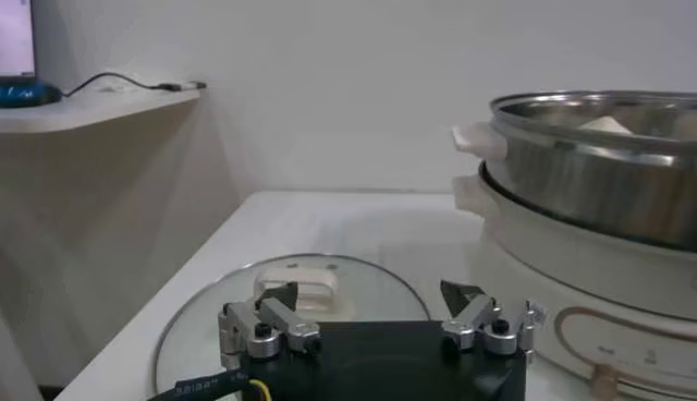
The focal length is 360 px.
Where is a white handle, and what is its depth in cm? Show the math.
Position in the image: (477, 141)
Edge pixels: (454, 141), (505, 141)
Size in the image = 505 - 454 = 51 px
Real size ~ 4.6 cm
Distance = focal length * real size / size in the image = 360 * 4.6 / 51 = 32.5 cm
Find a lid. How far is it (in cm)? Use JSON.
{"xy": [356, 279], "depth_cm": 45.5}
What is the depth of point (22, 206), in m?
0.851
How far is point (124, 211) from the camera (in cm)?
82.7
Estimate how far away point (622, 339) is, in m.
0.273
